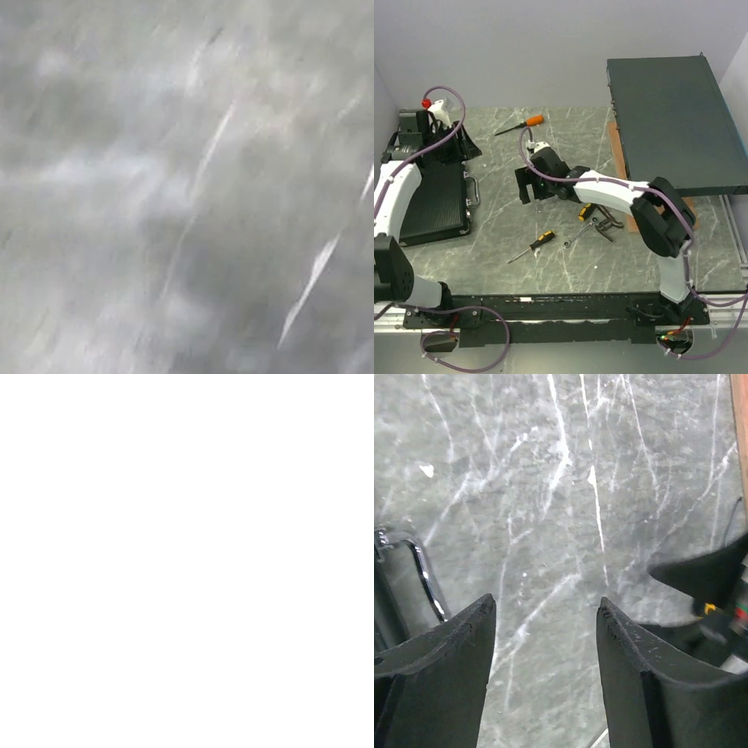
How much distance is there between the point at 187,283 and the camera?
20.2 cm

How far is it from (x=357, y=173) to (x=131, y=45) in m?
0.06

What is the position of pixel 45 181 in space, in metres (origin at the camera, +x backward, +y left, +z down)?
(-0.211, 0.035, -0.001)

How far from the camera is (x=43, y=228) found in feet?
0.69

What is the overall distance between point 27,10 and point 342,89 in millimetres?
80

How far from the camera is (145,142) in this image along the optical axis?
0.20m

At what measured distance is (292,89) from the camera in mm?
194

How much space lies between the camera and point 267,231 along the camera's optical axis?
0.643ft

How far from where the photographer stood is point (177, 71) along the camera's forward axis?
0.20 metres

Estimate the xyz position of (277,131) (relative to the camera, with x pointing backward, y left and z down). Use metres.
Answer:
(-0.195, -0.021, -0.013)

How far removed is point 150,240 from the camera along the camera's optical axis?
20.4 cm

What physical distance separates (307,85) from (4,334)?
0.10 metres

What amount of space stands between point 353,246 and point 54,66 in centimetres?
8.5

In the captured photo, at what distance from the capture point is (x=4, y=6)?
0.21 m

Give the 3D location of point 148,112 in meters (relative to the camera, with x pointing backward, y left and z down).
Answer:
(-0.203, 0.009, -0.018)

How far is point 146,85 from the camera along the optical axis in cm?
20.3

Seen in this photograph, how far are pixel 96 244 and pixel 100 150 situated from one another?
2.3 centimetres

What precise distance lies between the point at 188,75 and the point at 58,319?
6.9 centimetres
